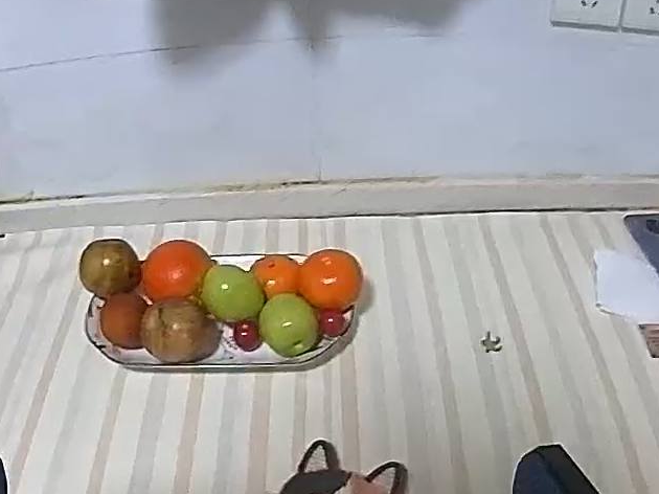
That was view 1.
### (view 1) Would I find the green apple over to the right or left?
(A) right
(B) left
B

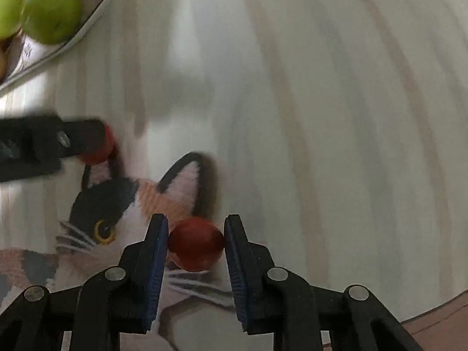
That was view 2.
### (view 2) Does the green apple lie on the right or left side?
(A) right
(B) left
B

